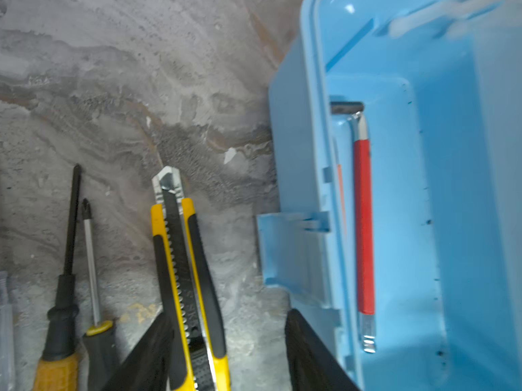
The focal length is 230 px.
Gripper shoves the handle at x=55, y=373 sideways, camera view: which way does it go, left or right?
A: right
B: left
B
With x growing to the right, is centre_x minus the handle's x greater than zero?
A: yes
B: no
A
